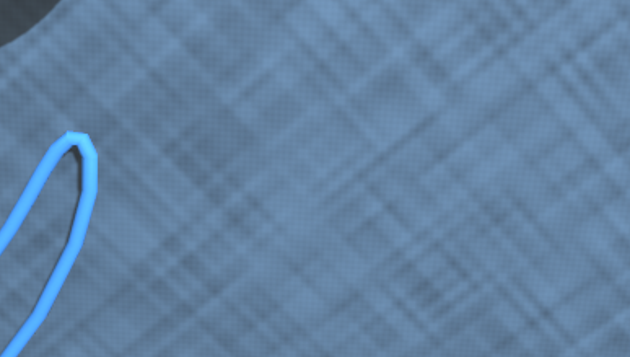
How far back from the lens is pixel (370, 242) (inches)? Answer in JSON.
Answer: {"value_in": 8.4}
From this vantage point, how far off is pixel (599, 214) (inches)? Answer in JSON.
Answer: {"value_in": 8.2}
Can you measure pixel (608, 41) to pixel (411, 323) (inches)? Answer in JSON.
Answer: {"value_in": 3.4}
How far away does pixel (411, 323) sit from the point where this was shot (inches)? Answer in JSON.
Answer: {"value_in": 8.7}
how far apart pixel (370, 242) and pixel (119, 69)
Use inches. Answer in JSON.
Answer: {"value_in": 3.0}
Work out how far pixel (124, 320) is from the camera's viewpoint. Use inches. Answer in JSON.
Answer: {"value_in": 8.8}
